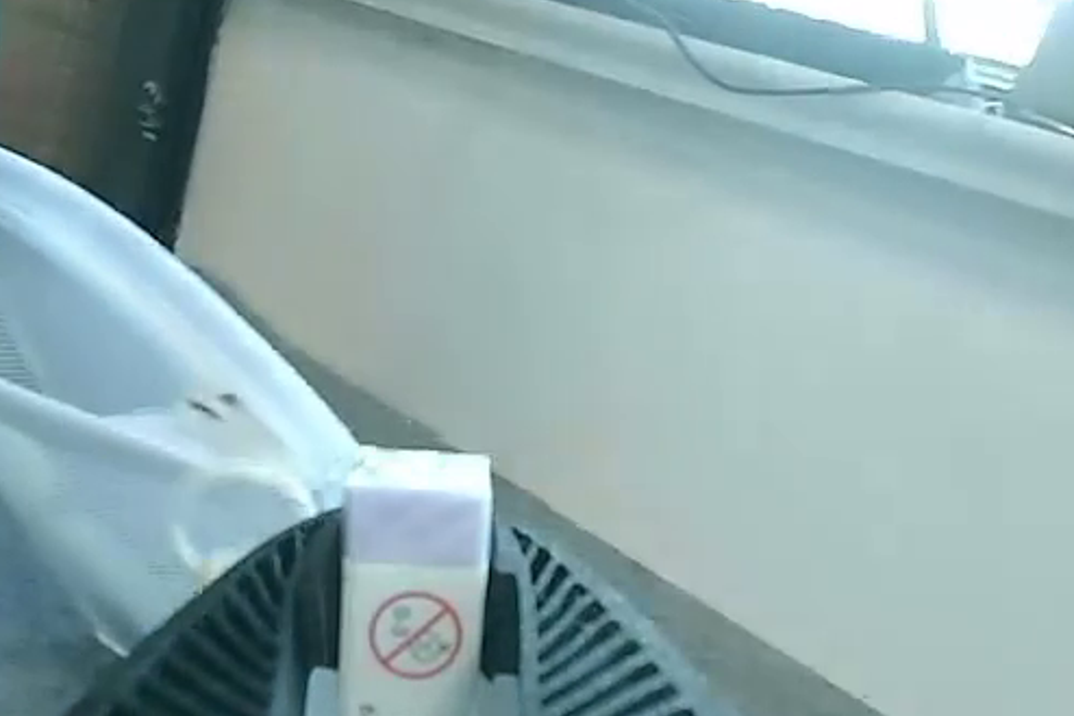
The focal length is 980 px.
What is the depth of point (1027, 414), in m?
0.45
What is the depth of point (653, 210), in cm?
56.2
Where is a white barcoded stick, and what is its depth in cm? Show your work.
Position in the image: (418, 508)
Edge pixels: (339, 660), (478, 665)
Size in pixels = sqrt((478 - 339)^2 + (665 - 660)^2) = 139 px
Physical size ≈ 1.6 cm
Depth = focal length * physical size / size in pixels = 980 * 1.6 / 139 = 11.3 cm
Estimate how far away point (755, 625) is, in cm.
52.8
